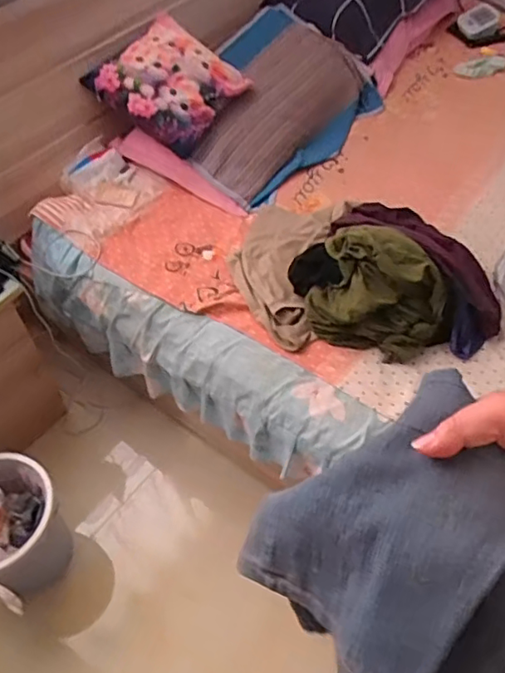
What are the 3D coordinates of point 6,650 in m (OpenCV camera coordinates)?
(-0.590, 0.751, 1.349)

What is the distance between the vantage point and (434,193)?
1423 millimetres

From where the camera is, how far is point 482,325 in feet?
3.742

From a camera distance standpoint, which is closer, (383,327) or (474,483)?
(474,483)

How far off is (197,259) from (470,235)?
24.53 inches

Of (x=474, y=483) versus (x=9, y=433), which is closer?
(x=474, y=483)

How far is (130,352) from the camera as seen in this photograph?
1315 millimetres

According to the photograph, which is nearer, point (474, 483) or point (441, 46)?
point (474, 483)

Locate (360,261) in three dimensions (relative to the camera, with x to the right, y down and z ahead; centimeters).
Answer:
(21.3, -14.7, 113.0)

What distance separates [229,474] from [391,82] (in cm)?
118.4

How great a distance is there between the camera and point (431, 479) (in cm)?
37.5

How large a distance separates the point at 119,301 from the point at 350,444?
586 mm

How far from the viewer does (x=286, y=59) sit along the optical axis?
1478 millimetres

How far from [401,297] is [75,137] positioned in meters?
0.912

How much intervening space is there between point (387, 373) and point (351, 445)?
0.582 feet

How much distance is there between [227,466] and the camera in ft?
5.391

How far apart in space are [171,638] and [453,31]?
1.806 meters

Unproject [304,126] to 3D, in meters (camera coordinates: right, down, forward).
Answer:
(0.134, -0.542, 1.498)

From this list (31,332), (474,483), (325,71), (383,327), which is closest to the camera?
(474,483)

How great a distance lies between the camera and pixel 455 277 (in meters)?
1.136

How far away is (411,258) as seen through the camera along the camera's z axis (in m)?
1.100

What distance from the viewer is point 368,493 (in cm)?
40.1

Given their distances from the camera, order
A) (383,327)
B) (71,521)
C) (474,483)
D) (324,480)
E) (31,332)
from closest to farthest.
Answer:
(474,483) < (324,480) < (383,327) < (31,332) < (71,521)
